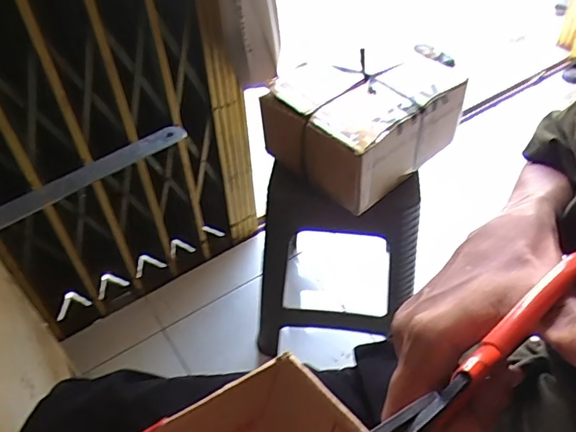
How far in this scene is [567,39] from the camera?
2.07 meters

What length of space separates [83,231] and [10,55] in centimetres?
42.1

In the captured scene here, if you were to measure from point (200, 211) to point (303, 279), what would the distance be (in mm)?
382

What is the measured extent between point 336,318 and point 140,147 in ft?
2.34

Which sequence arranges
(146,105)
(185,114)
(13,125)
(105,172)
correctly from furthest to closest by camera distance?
(185,114) > (146,105) > (13,125) > (105,172)

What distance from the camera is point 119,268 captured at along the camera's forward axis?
121.2 cm

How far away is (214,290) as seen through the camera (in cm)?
126.5

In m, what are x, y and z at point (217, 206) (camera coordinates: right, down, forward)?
(-0.198, -0.028, 1.340)

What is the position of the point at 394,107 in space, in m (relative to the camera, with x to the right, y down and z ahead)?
(0.172, -0.175, 0.765)

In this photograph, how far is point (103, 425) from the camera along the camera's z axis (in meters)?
0.44

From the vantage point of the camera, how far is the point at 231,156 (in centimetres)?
123.9

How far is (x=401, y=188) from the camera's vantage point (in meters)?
0.83

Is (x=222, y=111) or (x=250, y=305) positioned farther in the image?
(x=250, y=305)

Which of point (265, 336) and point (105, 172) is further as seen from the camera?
point (265, 336)

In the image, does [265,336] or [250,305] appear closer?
[265,336]

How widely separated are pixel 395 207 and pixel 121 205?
0.66m

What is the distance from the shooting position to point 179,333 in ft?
3.91

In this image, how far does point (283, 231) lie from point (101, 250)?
1.578ft

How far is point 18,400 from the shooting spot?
564 mm

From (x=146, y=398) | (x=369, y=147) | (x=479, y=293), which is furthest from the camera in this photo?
(x=369, y=147)

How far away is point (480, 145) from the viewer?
197.3 cm

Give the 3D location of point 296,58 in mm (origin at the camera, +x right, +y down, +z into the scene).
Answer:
(19, -375, 1132)

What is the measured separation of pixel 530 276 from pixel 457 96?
0.67 meters
